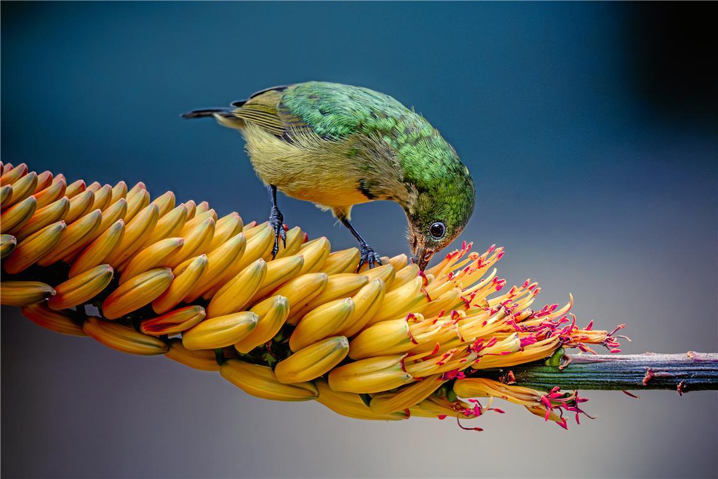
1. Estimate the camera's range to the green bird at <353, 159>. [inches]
I'd say 12.2 in.
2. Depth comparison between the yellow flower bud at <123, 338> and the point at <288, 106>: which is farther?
The point at <288, 106> is further away.
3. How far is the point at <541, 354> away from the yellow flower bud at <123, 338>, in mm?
About 103 mm.
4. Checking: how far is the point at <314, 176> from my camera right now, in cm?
31.3 cm or so.
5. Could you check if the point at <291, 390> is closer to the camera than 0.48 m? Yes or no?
yes
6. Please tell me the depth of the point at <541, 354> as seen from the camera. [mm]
That's 218 mm.
